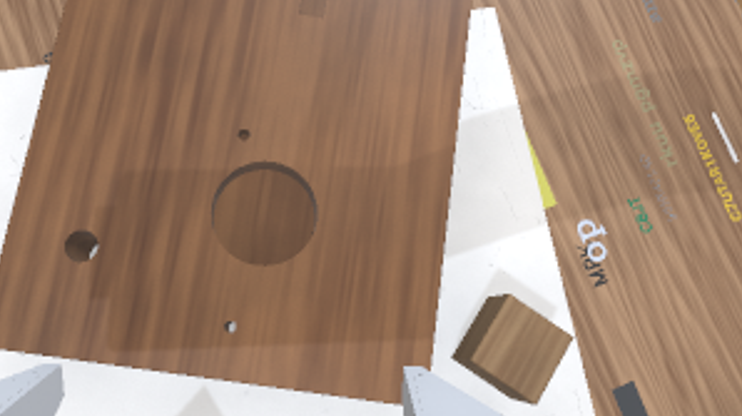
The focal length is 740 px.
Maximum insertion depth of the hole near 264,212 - 1.6 centimetres
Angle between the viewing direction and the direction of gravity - 13°
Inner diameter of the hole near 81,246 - 1.3 centimetres
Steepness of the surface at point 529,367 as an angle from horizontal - 0°
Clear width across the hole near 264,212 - 4.4 centimetres
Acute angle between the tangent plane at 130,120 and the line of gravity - 90°
